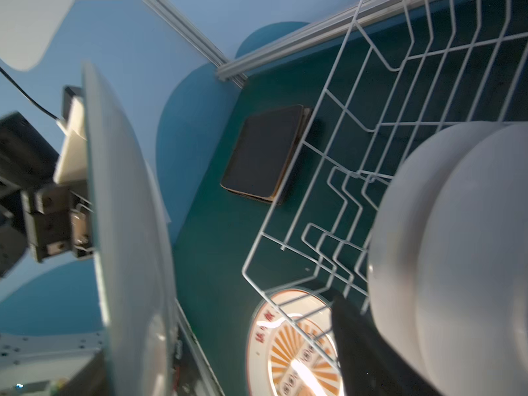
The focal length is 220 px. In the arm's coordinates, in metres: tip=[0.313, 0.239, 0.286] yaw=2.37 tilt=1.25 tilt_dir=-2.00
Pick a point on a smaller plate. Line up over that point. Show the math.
Smaller plate: pixel (286, 367)
Where the gripper would land: (409, 335)
Gap right in the picture ≈ -0.174 m
Gap up in the picture ≈ -0.030 m
Picture right, in the arm's axes = (cos(yaw), sin(yaw)) = (cos(2.37), sin(2.37)) = (-0.717, 0.697)
Picture up, in the arm's axes = (-sin(yaw), cos(yaw)) = (-0.697, -0.717)
Move = gap right × picture right + gap up × picture up = -0.174 × (-0.717, 0.697) + (-0.030) × (-0.697, -0.717) = (0.146, -0.100) m
New position = tip + move = (0.313, 0.239) + (0.146, -0.100) = (0.459, 0.139) m
Distance to move = √(0.146² + (-0.100)²) = 0.177 m
Lined up before moving (within 0.02 m)? 0.177 ≥ 0.02, so no
